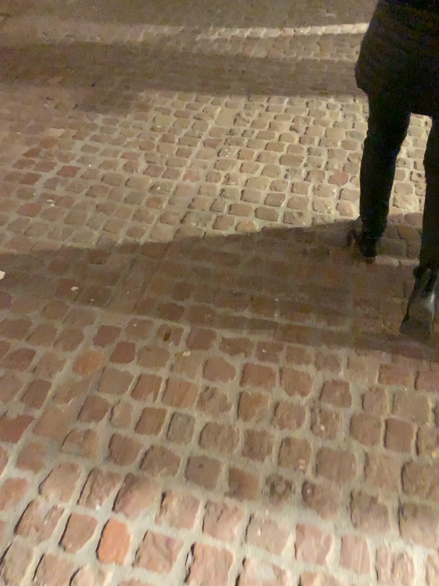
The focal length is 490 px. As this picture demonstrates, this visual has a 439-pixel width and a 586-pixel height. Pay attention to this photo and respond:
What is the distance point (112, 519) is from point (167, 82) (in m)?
2.71

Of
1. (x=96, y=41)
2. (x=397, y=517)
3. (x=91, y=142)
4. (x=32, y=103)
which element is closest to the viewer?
(x=397, y=517)

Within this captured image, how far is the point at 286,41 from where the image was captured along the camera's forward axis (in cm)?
360

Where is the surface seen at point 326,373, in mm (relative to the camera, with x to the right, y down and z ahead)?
(337, 268, 1507)

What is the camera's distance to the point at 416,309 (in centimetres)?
171

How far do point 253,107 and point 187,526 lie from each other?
2383mm

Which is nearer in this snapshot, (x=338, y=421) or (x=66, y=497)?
(x=66, y=497)

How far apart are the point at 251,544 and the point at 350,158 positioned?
1.91 m

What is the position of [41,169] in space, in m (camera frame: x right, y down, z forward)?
(-0.86, -0.57, 2.37)

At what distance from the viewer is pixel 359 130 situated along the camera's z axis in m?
2.63

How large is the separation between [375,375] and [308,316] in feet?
0.99

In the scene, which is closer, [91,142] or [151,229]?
[151,229]

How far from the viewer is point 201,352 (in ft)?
5.14

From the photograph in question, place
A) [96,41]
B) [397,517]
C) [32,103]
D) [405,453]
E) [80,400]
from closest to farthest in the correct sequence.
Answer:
1. [397,517]
2. [405,453]
3. [80,400]
4. [32,103]
5. [96,41]

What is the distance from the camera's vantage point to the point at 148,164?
241 centimetres

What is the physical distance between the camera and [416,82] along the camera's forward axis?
1216 millimetres

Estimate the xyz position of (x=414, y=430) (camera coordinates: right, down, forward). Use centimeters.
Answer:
(55, 40, 135)

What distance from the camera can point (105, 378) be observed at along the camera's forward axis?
1500 millimetres

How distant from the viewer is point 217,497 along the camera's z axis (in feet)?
4.06

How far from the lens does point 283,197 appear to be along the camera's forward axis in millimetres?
2209

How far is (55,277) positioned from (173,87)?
1.79 meters

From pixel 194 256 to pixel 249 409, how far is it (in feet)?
2.34

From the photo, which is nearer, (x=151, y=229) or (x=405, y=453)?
(x=405, y=453)
